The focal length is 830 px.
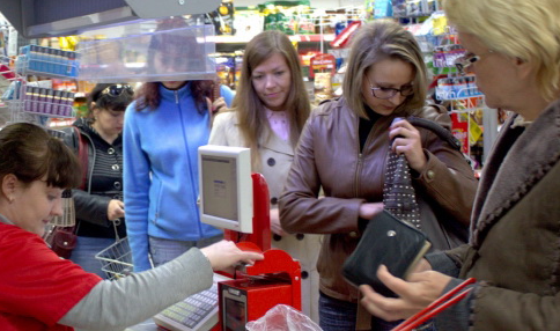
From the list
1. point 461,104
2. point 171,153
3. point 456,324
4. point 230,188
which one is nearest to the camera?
point 456,324

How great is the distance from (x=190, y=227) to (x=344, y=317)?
3.50 feet

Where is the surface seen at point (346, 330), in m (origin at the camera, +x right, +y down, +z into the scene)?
(0.22, 0.55, 2.74)

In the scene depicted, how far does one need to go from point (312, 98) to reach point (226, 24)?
1255 millimetres

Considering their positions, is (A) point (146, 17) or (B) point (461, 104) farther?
(B) point (461, 104)

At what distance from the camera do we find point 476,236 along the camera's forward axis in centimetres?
154

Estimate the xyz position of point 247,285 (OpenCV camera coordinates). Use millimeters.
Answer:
(-87, 316, 2172)

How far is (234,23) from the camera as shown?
796 centimetres

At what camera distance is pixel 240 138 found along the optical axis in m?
3.35

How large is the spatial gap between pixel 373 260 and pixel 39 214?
3.11ft

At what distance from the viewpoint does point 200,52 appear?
309 cm

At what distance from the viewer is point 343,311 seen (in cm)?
274

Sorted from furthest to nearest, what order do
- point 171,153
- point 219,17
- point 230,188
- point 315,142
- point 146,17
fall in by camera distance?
point 219,17 > point 171,153 > point 315,142 > point 230,188 > point 146,17

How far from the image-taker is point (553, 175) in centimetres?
139

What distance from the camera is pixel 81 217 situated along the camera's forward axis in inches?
159

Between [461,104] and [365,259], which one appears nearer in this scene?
[365,259]

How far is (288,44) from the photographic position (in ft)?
11.2

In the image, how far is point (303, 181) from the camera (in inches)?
112

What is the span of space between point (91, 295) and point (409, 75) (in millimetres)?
1305

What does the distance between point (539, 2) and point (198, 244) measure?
2.41 m

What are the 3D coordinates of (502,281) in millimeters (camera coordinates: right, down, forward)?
(389, 204, 1459)

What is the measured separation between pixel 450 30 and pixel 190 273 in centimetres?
233

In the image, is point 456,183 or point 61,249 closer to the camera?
point 456,183
